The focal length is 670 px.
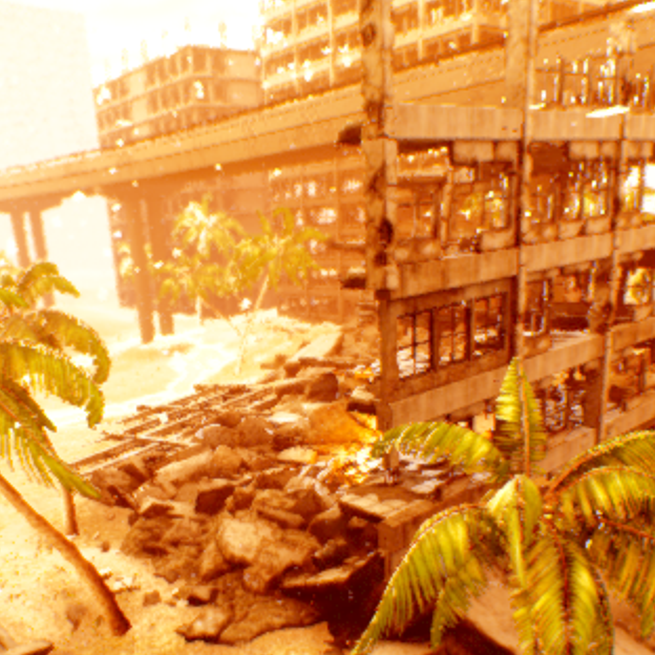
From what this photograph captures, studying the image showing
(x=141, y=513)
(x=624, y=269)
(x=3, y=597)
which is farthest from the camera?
(x=624, y=269)

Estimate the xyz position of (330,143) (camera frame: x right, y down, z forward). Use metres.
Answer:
(-0.13, -12.06, 48.46)

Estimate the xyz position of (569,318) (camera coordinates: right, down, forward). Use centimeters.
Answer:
(787, -7, 2384)

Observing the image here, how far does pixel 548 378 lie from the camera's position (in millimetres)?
20220

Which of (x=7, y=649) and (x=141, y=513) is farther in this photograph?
(x=141, y=513)

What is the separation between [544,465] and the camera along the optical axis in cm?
2044

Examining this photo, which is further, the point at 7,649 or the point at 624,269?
the point at 624,269

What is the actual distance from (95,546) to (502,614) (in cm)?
1488

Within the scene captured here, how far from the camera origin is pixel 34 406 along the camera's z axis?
18.1 m

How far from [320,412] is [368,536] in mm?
11635

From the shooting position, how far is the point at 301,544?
2088 centimetres

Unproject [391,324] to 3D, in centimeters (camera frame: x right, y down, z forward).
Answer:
(132, 5, 1519)

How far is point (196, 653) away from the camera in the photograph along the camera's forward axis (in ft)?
54.9

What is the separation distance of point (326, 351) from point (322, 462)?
16813 millimetres

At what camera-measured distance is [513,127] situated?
57.2ft

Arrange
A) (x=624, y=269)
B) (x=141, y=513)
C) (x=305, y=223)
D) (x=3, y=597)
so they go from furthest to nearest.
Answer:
1. (x=305, y=223)
2. (x=624, y=269)
3. (x=141, y=513)
4. (x=3, y=597)

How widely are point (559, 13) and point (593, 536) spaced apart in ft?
230

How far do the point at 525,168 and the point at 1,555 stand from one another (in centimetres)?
2145

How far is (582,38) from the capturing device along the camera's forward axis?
35.7 metres

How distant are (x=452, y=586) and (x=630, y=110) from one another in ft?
54.2

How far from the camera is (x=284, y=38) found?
7122cm

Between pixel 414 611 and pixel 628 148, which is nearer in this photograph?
pixel 414 611

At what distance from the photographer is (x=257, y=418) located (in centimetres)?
3246
